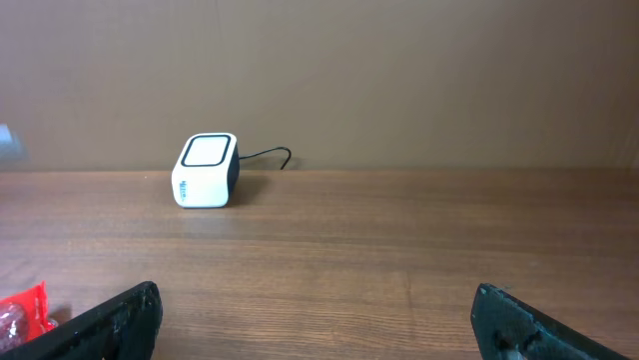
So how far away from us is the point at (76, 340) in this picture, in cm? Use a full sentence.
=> Seen from the camera, the point at (76, 340) lies at a depth of 6 cm.
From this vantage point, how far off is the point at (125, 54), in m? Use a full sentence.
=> From the lens, the point at (125, 54) is about 0.59 m away.
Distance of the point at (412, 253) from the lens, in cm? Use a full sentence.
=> Seen from the camera, the point at (412, 253) lies at a depth of 40 cm.
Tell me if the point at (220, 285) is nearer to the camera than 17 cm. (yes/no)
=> no
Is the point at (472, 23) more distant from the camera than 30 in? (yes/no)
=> no
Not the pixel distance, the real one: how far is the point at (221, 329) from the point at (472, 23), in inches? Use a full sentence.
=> distance from the point at (221, 329) to the point at (472, 23) is roughly 22 in
